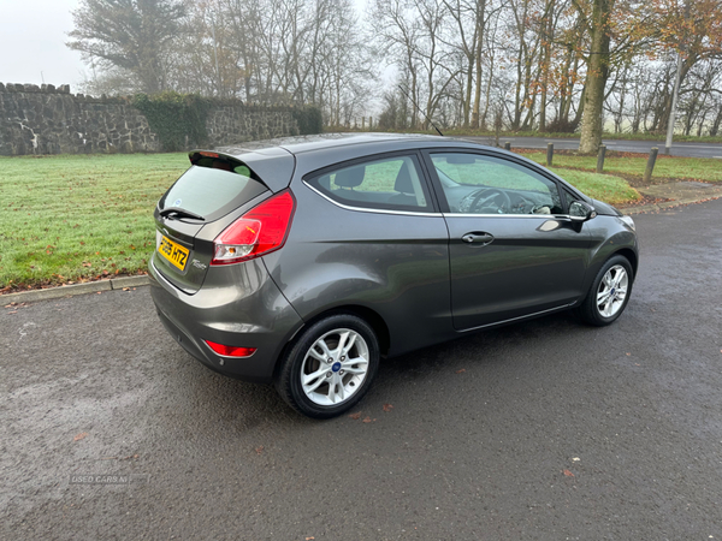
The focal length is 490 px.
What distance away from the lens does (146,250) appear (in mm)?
6422

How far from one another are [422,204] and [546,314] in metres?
1.58

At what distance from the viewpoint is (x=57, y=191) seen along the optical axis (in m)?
10.7

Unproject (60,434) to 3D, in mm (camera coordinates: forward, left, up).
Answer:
(2824, 1729, -946)

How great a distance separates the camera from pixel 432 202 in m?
3.22

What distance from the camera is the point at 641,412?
306 centimetres

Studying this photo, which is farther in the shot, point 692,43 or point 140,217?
point 692,43

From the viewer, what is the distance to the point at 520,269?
359 centimetres

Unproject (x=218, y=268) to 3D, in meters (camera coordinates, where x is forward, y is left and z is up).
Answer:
(2.67, 0.78, 0.01)

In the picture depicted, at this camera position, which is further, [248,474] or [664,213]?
[664,213]

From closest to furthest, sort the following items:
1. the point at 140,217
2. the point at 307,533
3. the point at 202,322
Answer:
the point at 307,533
the point at 202,322
the point at 140,217

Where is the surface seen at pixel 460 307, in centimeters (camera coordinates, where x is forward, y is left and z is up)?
(338, -68, -25)

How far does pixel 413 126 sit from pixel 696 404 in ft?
126

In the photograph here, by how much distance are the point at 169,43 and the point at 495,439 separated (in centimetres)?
4107

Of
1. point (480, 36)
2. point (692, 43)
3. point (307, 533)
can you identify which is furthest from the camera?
point (480, 36)

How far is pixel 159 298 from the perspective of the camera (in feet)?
10.4

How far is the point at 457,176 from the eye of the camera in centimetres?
381

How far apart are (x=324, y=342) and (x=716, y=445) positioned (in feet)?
7.51

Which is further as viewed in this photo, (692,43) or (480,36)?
(480,36)

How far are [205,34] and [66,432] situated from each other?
41.8 meters

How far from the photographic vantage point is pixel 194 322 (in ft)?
9.13

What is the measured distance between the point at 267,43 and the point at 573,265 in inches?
1531

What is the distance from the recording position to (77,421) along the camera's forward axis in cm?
295
